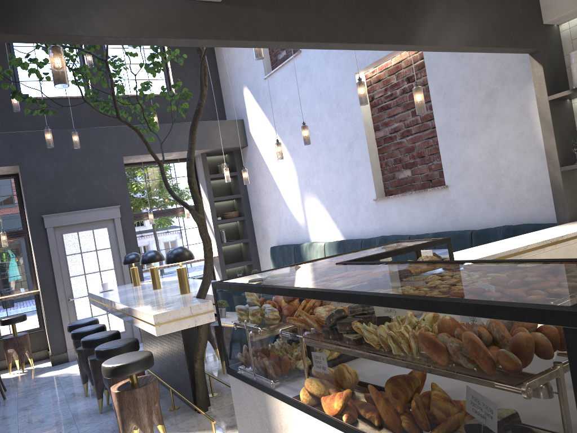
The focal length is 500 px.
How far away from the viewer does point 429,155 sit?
5573 mm

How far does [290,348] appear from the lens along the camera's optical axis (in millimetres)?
1808

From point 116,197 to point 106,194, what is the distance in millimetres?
167

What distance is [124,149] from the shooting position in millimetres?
8111

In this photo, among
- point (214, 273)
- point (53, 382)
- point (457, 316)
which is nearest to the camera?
point (457, 316)

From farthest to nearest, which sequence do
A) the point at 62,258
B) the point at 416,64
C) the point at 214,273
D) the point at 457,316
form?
the point at 214,273 → the point at 62,258 → the point at 416,64 → the point at 457,316

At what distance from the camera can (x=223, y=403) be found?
14.8ft

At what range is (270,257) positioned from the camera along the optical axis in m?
8.67

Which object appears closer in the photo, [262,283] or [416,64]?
[262,283]

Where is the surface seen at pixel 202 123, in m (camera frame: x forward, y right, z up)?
(8.78, -1.52, 1.72)

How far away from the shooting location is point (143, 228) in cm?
890

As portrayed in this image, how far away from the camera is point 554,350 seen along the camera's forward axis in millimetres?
900

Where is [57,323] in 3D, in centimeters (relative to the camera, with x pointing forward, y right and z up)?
(744, -344, -152)

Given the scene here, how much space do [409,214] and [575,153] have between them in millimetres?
2078

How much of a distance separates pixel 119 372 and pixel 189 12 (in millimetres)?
2442

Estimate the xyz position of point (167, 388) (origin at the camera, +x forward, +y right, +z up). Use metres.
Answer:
(5.25, -1.28, -1.75)

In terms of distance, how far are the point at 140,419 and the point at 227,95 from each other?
7193mm

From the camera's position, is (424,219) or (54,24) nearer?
(54,24)

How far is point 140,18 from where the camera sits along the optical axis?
2.36 m

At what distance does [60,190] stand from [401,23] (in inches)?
242

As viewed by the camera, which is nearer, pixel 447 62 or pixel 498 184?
pixel 498 184

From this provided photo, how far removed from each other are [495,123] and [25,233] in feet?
23.2

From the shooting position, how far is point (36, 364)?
7.69 meters
